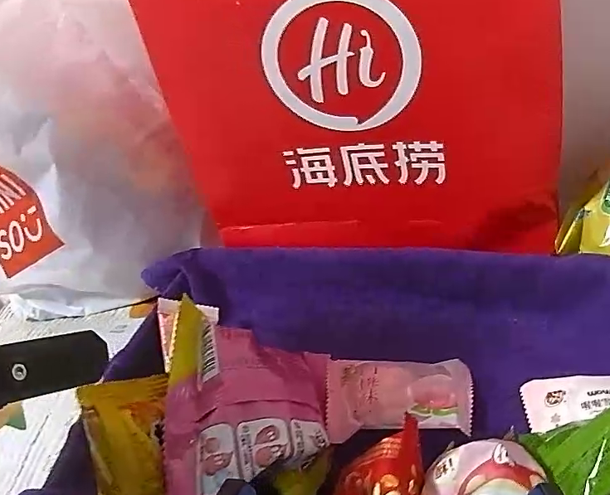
- Work out how far the spot at pixel [565, 97] is from the camera's viewpoint.
[A] 56 cm [B] 33 cm
- B
- Work out how far the spot at pixel [277, 34] is from the camera's viewpoint.
[A] 25 cm [B] 42 cm
- A
- Work out how far the spot at pixel [520, 425] is from the camera's viewpoint.
[A] 14 cm [B] 33 cm [C] 22 cm
- C
- Work out how far the spot at pixel [594, 338] is from the camera's viewpoint.
[A] 24 cm [B] 43 cm [C] 14 cm
- A
